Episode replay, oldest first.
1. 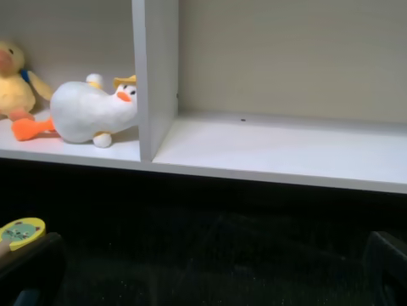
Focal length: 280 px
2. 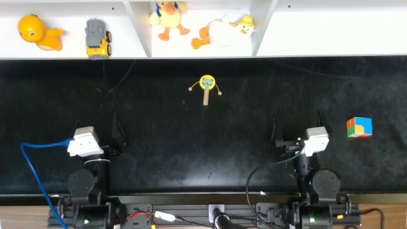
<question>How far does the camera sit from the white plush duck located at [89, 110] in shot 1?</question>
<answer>about 32.6 cm</answer>
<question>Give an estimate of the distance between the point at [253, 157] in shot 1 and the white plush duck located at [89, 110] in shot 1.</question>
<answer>about 20.3 cm</answer>
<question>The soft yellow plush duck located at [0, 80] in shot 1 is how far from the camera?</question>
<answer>about 39.9 cm</answer>
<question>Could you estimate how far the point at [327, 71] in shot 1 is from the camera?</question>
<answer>about 45.4 cm</answer>
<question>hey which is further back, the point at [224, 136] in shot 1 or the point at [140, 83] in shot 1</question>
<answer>the point at [224, 136] in shot 1</answer>
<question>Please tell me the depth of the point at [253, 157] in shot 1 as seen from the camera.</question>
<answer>about 34.0 cm</answer>
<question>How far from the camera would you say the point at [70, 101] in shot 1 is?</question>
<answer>about 32.4 cm</answer>
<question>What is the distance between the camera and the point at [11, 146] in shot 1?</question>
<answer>about 34.0 cm</answer>
